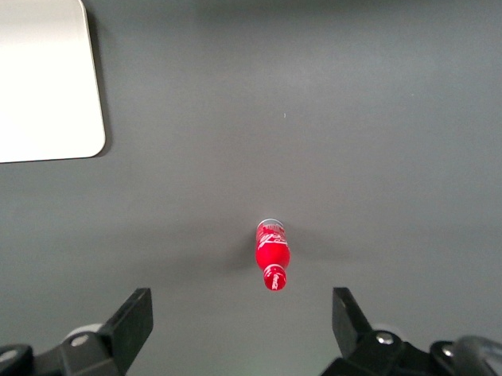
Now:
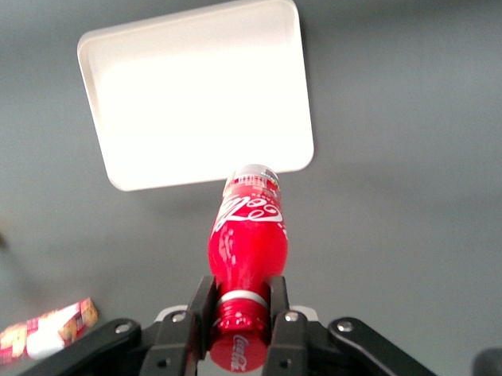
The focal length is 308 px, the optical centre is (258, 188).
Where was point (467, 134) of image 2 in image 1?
[243, 134]
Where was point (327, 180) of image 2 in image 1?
[120, 169]
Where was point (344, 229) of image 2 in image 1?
[138, 217]
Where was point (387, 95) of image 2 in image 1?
[171, 92]
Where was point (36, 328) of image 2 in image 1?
out of view
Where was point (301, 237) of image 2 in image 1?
[97, 223]
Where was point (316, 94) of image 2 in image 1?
[107, 85]
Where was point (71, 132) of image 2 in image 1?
out of view
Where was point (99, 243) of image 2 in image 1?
out of view
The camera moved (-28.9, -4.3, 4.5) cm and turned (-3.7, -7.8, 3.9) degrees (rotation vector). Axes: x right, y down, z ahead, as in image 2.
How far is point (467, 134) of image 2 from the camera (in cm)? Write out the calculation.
Match in image 1: (243, 134)
Lens distortion: small
Without the rotation = (243, 134) rotated by (3.7, 7.8, -3.9) degrees = (281, 113)
Disparity in x = 281 - 467 = -186 px
Pixels from centre = 281 - 258 = 23 px
Depth = (focal length * move right - pixels from centre * move ahead) / disparity = (308 * (-28.9) - 23 * 4.5) / (-186) = (-8901.2 - 103.5) / (-186) = -9004.7 / (-186) = 48.4 cm
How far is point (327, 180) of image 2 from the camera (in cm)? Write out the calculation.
Match in image 1: (120, 169)
Lens distortion: small
Without the rotation = (120, 169) rotated by (3.7, 7.8, -3.9) degrees = (166, 158)
Disparity in x = 166 - 327 = -161 px
Pixels from centre = 166 - 258 = -92 px
Depth = (focal length * move right - pixels from centre * move ahead) / disparity = (308 * (-28.9) - (-92) * 4.5) / (-161) = (-8901.2 - (-414)) / (-161) = -8487.2 / (-161) = 52.7 cm
